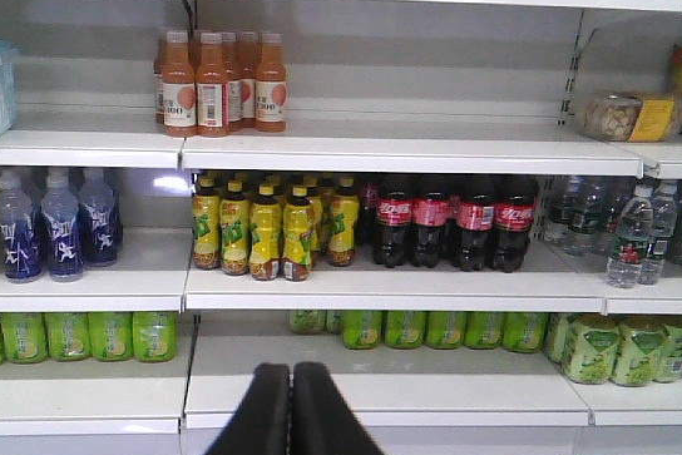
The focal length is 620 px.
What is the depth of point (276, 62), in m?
1.292
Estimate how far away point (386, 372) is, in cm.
147.1
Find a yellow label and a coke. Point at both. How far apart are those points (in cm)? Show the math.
Yellow label: at (653, 119), depth ~ 131.0 cm
Coke: at (395, 204), depth ~ 135.6 cm
Difference across the image ~ 56.0 cm
Depth difference = 135.6 - 131.0 = 4.6 cm
Total distance = sqrt(difference across the image**2 + depth difference**2) = sqrt(56.0**2 + 4.6**2) = 56.2 cm
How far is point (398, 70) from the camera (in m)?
1.455
